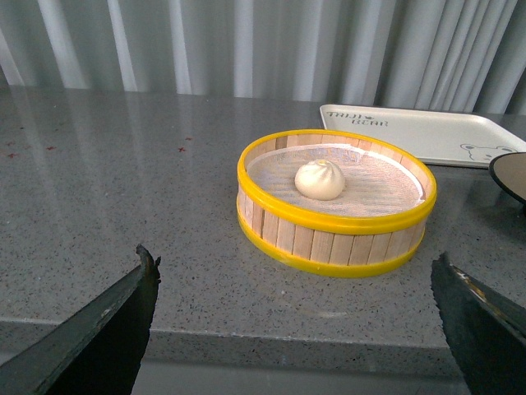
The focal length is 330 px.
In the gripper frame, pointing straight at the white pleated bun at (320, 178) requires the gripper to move down.
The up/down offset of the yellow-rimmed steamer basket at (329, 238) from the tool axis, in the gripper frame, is 4.2 inches down.
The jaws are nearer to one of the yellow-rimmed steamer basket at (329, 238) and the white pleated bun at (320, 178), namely the yellow-rimmed steamer basket.
